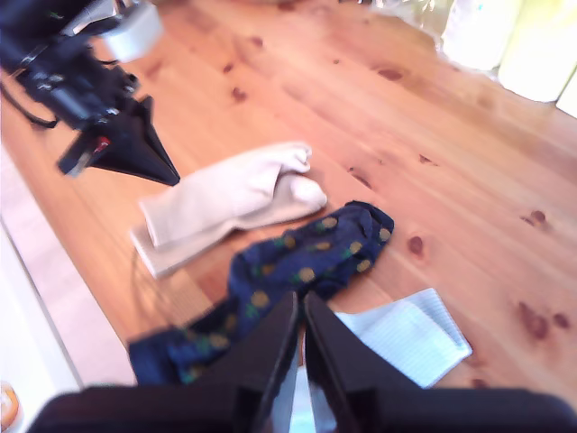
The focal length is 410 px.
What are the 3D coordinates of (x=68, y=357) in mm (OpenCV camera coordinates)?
(-209, 128, 377)

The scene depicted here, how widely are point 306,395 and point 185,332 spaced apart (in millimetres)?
114

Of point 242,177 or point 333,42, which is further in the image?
point 333,42

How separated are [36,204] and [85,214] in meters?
0.068

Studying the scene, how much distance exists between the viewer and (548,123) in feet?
1.850

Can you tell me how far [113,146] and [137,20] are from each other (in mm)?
102

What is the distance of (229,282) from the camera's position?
38.2 centimetres

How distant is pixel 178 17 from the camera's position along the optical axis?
0.777m

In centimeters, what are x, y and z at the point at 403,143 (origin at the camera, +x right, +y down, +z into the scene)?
(14.6, -10.0, 54.7)

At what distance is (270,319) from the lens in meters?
0.108

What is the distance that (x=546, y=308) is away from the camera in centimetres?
39.8

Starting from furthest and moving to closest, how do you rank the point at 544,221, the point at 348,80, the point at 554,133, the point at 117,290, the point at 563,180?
the point at 348,80
the point at 554,133
the point at 563,180
the point at 544,221
the point at 117,290

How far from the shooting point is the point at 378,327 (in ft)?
1.218

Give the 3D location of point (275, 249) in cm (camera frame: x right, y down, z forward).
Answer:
(-1.9, 3.1, 40.5)

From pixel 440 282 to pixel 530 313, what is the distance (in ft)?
0.280

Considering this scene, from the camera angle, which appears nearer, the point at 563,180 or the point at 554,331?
the point at 554,331

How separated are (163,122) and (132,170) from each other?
0.221 m

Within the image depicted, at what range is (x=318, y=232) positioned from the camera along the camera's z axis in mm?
424

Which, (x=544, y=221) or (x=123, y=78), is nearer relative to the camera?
(x=123, y=78)

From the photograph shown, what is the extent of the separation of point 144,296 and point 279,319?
350mm

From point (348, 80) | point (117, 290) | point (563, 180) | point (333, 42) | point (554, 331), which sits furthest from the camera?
point (333, 42)

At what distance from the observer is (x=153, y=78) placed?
655 millimetres

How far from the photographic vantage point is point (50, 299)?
0.420m
